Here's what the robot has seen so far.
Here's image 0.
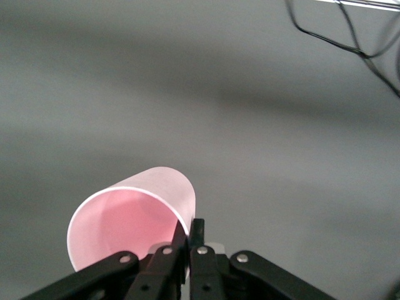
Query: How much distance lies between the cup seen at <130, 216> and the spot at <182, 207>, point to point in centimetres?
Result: 7.1 cm.
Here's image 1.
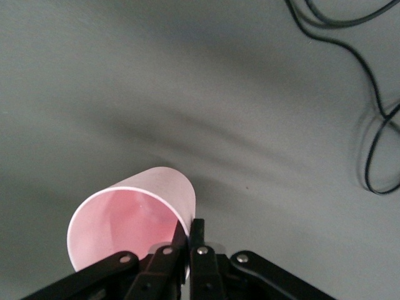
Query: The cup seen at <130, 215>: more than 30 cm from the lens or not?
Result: No.
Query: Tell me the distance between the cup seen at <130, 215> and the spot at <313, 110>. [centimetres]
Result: 19.7 cm.
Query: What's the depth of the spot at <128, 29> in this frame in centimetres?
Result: 22.9 cm.
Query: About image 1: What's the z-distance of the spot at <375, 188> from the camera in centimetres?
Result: 25.0 cm.
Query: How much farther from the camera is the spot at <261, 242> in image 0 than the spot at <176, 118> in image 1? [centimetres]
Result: 23.1 cm.
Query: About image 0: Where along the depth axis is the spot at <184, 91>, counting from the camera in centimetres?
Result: 43.5 cm.
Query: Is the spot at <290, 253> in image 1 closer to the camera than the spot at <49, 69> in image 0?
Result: Yes.
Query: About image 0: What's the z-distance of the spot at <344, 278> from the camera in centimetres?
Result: 48.3 cm.
